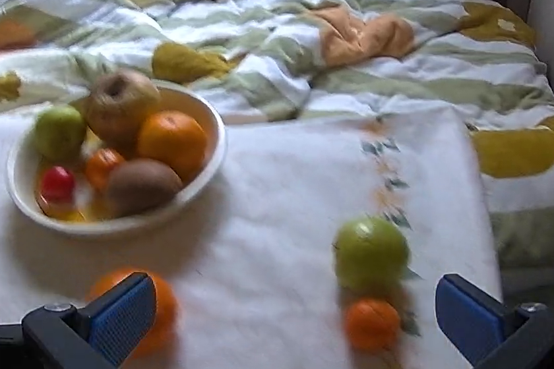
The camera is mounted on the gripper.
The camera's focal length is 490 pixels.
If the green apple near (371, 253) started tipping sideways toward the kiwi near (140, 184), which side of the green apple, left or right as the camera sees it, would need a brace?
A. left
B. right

A

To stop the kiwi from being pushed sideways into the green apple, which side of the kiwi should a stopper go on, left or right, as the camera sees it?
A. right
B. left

A

